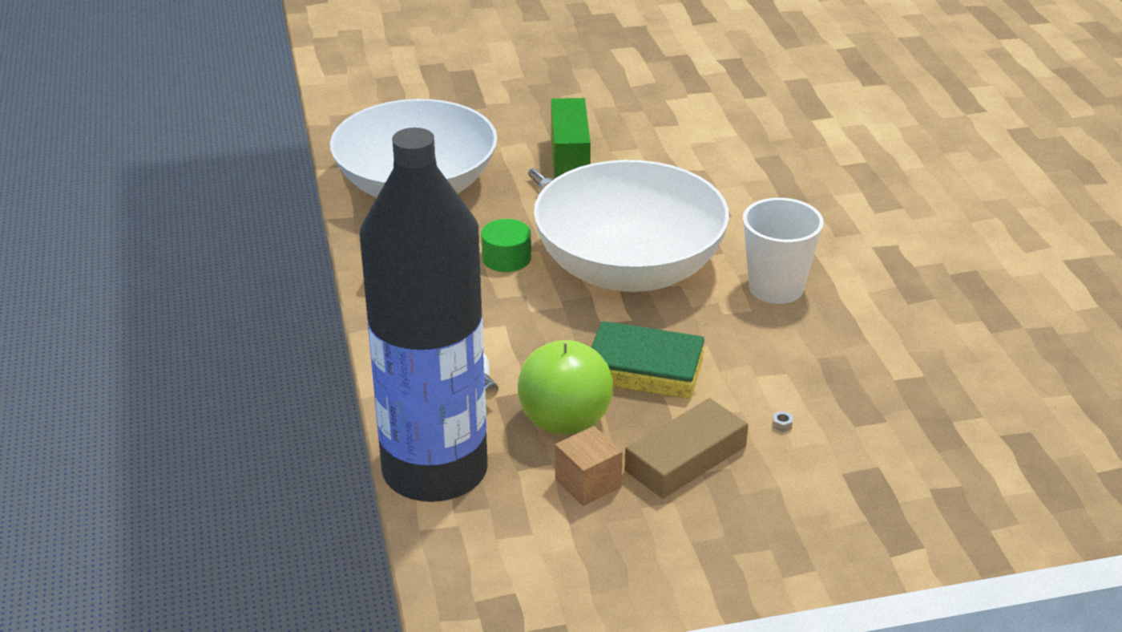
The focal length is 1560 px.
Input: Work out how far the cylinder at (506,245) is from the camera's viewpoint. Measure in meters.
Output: approx. 1.50 metres
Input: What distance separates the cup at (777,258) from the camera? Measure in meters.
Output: approx. 1.43 metres
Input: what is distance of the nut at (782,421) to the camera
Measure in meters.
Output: approx. 1.34 metres
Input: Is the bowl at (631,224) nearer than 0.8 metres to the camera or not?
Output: no
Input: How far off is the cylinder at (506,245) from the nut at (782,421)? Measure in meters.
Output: approx. 0.33 metres
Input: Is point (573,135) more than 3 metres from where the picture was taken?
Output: no
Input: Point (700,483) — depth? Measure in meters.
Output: approx. 1.27 metres
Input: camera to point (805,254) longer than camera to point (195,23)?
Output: no
